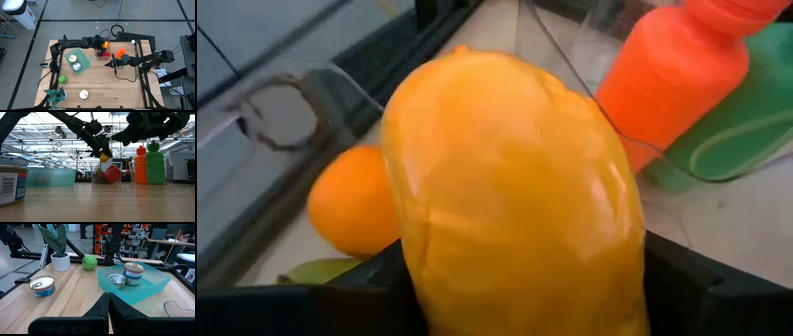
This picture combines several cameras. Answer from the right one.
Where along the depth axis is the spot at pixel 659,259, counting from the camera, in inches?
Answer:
Approx. 2.9 inches
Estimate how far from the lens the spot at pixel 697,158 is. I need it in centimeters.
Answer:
Approx. 23.8 centimeters
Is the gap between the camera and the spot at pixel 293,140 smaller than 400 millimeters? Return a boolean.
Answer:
True
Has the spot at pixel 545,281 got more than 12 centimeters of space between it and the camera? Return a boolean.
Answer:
False
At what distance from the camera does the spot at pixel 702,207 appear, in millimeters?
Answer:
Approx. 262 millimeters
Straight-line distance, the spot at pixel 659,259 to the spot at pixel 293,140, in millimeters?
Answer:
Approx. 226 millimeters
